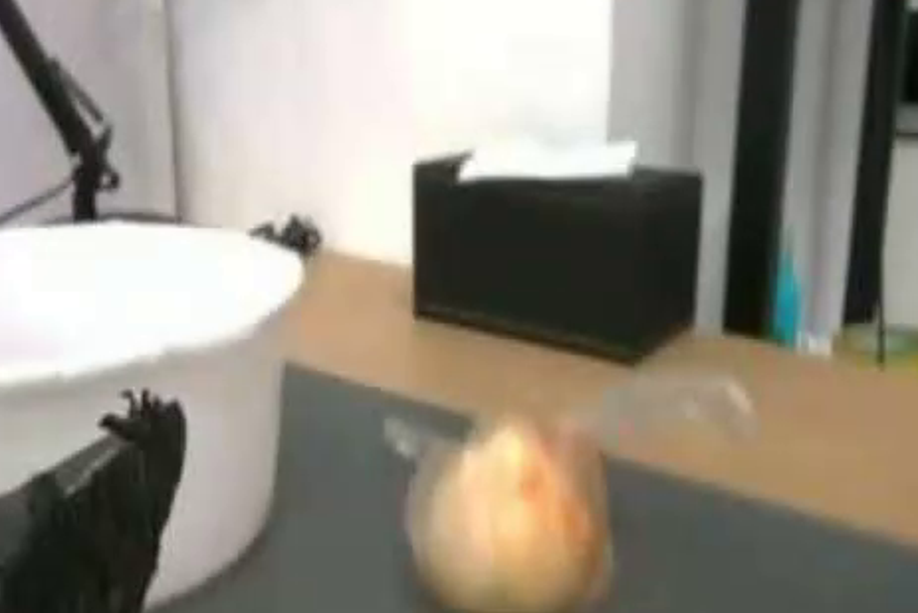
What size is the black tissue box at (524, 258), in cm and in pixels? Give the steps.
Actual size ≈ 22.9 cm
Opposite edges: (414, 252), (697, 268)
Size in pixels = √((697 - 414)² + (268 - 252)²) = 283 px
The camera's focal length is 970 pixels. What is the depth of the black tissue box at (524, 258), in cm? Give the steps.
Depth = focal length × actual size / size in pixels = 970 × 22.9 / 283 = 78.5 cm
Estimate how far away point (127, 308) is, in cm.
54.7
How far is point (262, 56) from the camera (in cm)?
101.4
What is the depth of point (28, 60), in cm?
92.6
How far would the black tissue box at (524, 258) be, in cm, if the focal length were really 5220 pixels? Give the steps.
Depth = focal length × actual size / size in pixels = 5220 × 22.9 / 283 = 422.4 cm
